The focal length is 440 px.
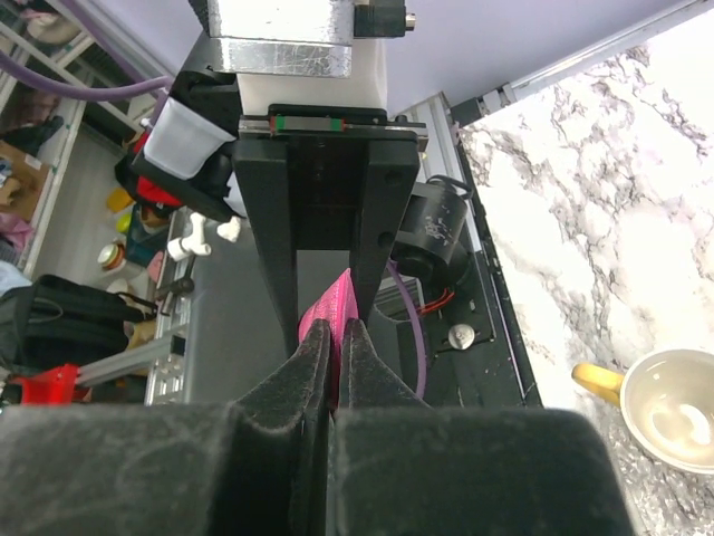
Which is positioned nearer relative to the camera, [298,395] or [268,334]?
[298,395]

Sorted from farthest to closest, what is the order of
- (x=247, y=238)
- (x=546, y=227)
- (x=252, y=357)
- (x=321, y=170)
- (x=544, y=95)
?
(x=247, y=238), (x=252, y=357), (x=544, y=95), (x=546, y=227), (x=321, y=170)

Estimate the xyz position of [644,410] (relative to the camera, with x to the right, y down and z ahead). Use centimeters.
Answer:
(24.9, 12.2, 37.9)

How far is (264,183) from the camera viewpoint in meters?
0.17

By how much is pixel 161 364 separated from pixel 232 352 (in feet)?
0.50

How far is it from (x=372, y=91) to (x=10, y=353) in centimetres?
151.8

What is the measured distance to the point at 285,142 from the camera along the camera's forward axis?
0.17 m

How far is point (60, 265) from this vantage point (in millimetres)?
2043

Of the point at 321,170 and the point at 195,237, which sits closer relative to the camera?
the point at 321,170

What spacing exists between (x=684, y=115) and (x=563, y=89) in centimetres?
14.2

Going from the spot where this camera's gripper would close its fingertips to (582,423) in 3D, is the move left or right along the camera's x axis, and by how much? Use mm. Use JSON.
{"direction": "right", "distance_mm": 23}

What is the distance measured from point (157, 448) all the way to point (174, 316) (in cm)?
80.2

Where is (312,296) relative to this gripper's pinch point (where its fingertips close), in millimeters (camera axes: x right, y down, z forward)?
(-60, 16, 461)

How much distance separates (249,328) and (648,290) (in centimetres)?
51.3

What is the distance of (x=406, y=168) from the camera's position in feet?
0.58

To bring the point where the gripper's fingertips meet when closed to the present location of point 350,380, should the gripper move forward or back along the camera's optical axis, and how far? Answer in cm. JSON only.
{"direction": "back", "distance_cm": 5.9}

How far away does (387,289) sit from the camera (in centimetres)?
56.4

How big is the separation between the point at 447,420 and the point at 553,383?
44.6cm

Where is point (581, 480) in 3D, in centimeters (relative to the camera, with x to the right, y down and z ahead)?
(1.5, 1.5, 3.0)

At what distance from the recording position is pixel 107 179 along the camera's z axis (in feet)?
8.12

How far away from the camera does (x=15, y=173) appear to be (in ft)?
5.84

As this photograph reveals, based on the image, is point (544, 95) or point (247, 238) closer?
point (544, 95)

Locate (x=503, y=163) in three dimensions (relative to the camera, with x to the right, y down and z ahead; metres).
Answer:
(0.183, -0.137, 0.557)

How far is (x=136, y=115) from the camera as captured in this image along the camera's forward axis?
2.43 m

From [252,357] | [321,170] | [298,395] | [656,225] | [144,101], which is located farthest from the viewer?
[144,101]

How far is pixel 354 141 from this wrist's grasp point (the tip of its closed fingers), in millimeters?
76

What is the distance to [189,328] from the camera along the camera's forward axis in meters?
0.73
